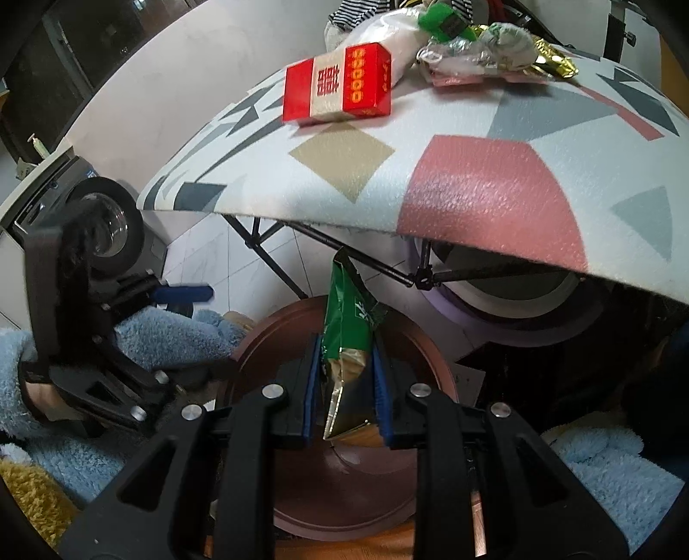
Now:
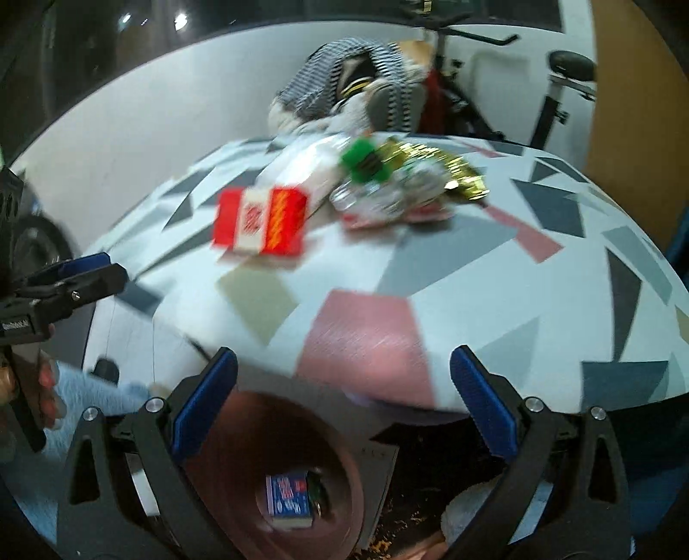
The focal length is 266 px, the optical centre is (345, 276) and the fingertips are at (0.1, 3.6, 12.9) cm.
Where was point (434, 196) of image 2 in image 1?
[527, 62]
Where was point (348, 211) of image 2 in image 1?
[437, 67]
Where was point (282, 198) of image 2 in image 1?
[360, 53]
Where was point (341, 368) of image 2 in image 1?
[457, 214]
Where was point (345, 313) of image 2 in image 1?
[454, 156]
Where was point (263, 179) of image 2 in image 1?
[334, 51]
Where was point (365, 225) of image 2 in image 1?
[459, 82]
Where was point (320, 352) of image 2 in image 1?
[429, 197]
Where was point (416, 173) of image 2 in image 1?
[506, 30]
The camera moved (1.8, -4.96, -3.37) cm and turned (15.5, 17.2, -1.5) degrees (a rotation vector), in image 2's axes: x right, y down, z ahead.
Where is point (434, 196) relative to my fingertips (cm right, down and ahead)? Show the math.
Match in image 1: (527, 62)
Lens distortion: too large to triangulate
Estimated depth ≈ 22.5 cm
Right of the camera ≈ 8.1 cm
Down from the camera ≈ -7.3 cm
Offset = (right, down, depth) - fingertips = (8.1, -7.3, 22.5) - (0.1, 3.6, 12.9) = (8.0, -10.9, 9.6) cm
Is that point where the fingertips would close? no
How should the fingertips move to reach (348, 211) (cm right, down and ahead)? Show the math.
Match in image 1: (437, 67)
Lens distortion: too large to triangulate
Estimated depth ≈ 21.9 cm
Right of the camera = (x - centre x) × depth / focal length = (348 - 345) × 21.9 / 266 = 0.2 cm
Down from the camera = (y - centre y) × depth / focal length = (211 - 276) × 21.9 / 266 = -5.4 cm
Offset = (right, down, depth) - fingertips = (0.2, -5.4, 21.9) - (0.1, 3.6, 12.9) = (0.1, -9.0, 9.0) cm
Is that point where the fingertips would close? no
